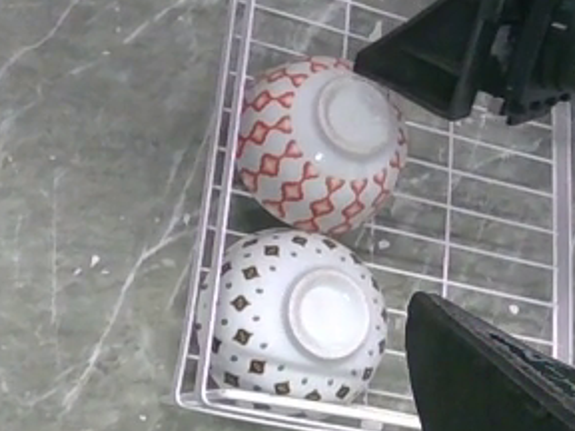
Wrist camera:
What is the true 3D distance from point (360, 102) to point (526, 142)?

About 224 mm apart.

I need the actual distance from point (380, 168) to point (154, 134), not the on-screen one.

It comes to 153 mm.

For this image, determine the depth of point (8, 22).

It's roughly 499 mm from the lens.

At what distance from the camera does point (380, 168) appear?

473 mm from the camera.

